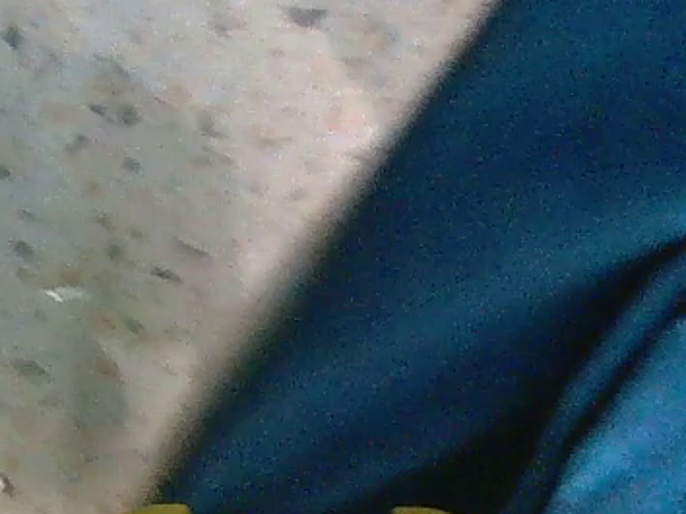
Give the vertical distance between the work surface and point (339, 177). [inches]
0.0 inches
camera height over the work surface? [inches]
3.0 inches
